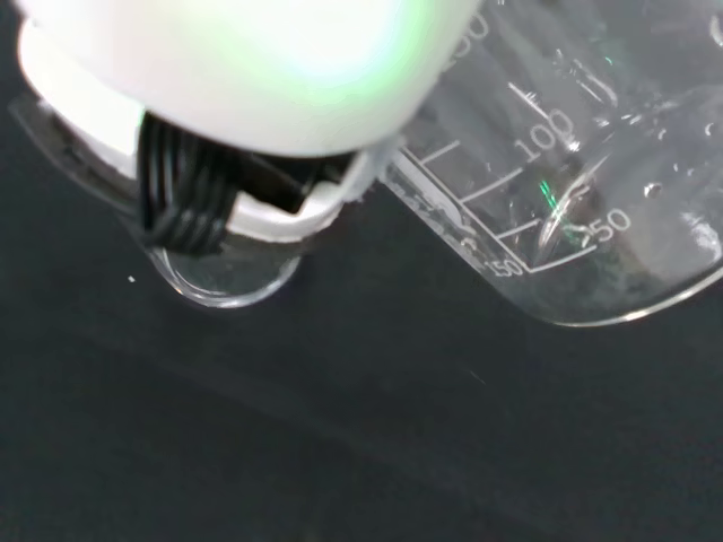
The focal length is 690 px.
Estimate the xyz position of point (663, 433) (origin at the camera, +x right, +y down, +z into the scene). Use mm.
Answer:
(117, 63, 273)

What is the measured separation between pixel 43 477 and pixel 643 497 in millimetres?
227

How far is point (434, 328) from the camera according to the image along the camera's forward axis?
288 millimetres

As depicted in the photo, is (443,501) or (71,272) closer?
(443,501)

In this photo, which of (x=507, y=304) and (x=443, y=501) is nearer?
(x=443, y=501)

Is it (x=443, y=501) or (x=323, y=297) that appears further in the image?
(x=323, y=297)

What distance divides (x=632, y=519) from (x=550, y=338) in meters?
0.074

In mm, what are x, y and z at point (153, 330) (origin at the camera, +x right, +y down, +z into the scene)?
(-87, 24, 285)

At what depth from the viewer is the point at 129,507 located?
26.0 centimetres

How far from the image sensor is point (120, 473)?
0.264 m

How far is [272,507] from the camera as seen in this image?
260mm

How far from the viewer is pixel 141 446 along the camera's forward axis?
0.879 ft

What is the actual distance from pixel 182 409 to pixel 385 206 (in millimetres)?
122

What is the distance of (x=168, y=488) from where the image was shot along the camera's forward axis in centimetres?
26.2

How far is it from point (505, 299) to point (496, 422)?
0.052 metres

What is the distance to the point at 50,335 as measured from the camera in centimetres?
28.4

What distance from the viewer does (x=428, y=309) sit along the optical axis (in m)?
0.291

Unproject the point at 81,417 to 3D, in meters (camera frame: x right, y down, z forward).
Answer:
(-0.110, 0.057, 0.272)

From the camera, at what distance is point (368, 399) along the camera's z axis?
27.6 centimetres

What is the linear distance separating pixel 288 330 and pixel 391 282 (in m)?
0.048

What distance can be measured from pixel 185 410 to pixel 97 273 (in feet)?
0.236
